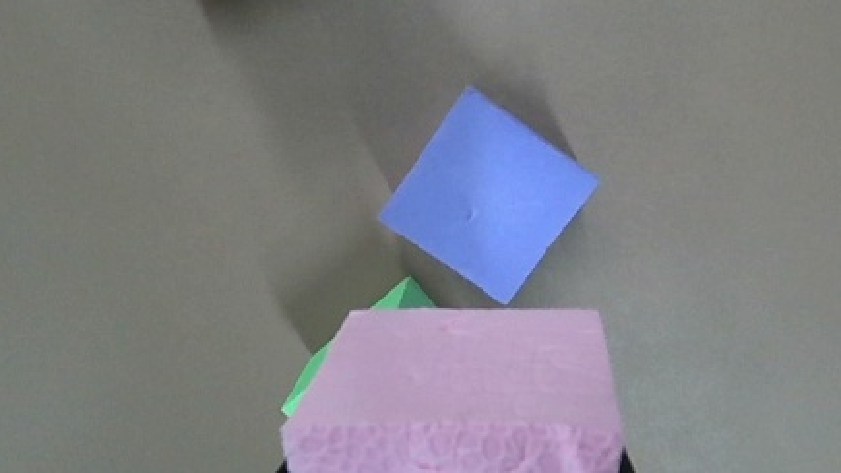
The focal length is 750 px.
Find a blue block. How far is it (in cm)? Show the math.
Position in the image: (489, 196)
Opposite edges: (422, 152), (554, 241)
Size in pixels = sqrt((554 - 422)^2 + (241 - 152)^2) = 159 px
True size: about 5.9 cm
Distance = focal length * true size / size in pixels = 750 * 5.9 / 159 = 27.8 cm
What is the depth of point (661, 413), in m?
0.360
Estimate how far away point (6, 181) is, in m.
0.328
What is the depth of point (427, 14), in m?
0.326
